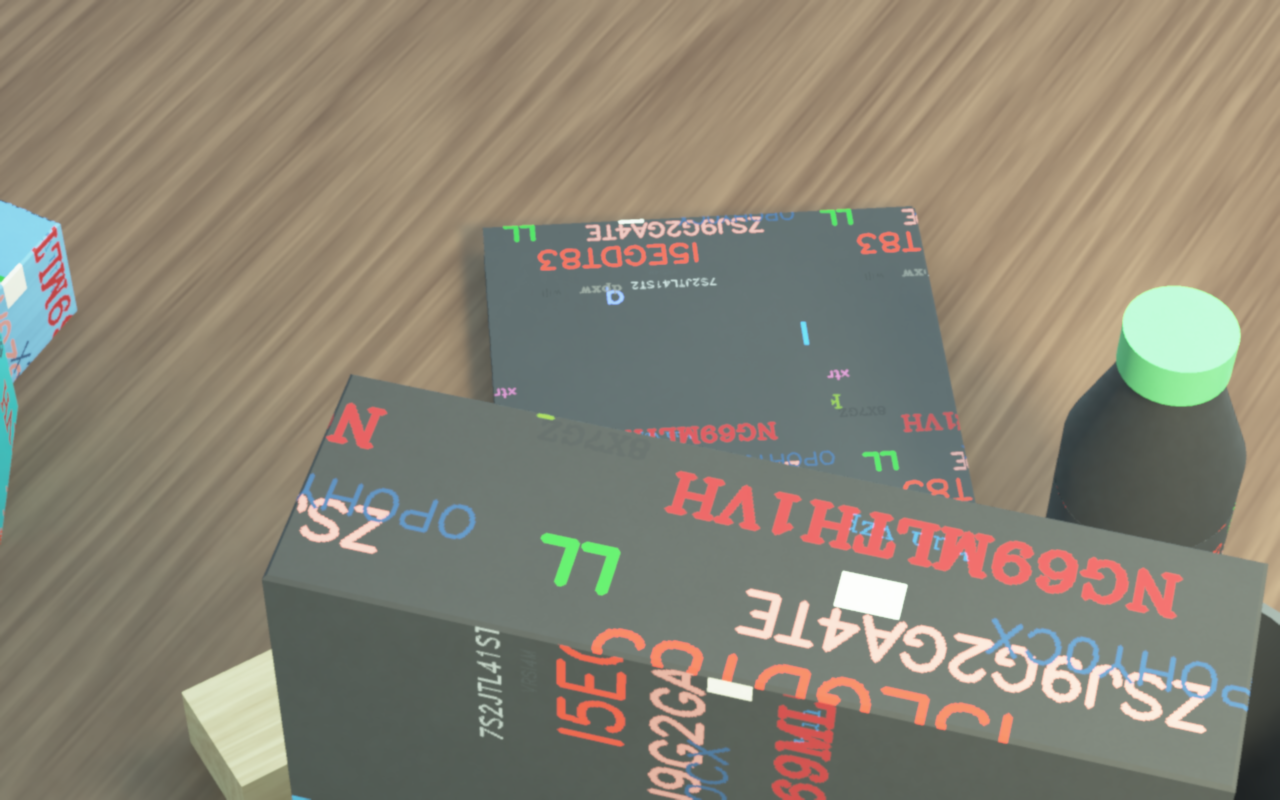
[request] How far from the surface at (874, 214) is the surface at (1029, 608)?
[reply] 453 millimeters
[request] depth of the surface at (1095, 447)
[reply] 766 millimeters
[request] Identify the one closer to the camera: the surface at (1029, 608) or the surface at (874, 214).
[reply] The surface at (1029, 608)
[request] What distance separates the surface at (95, 64) from the camera?
[reply] 1028 millimeters
[request] In this image, which is closer: the surface at (142, 493) or the surface at (970, 644)?
[reply] The surface at (970, 644)
[request] distance from the surface at (142, 493) to the surface at (1095, 447)?
[reply] 307 millimeters
[request] What distance separates the surface at (227, 633) from the camera?
[reply] 866 millimeters
